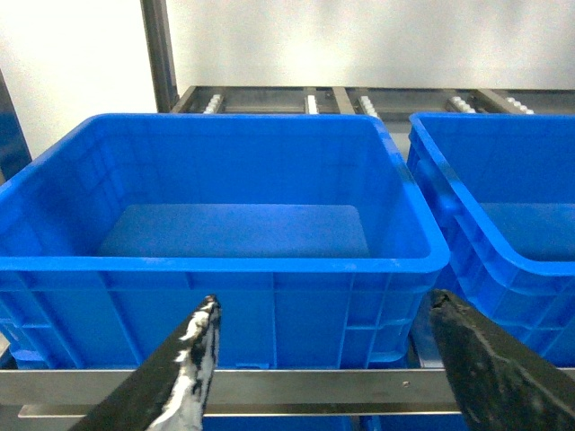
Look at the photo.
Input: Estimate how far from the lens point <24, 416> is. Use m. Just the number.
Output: 0.397
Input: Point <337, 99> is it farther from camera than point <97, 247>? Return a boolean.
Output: true
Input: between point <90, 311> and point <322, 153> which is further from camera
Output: point <322, 153>
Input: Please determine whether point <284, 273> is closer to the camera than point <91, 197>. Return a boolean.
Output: true
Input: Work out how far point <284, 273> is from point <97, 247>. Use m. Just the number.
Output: 0.363
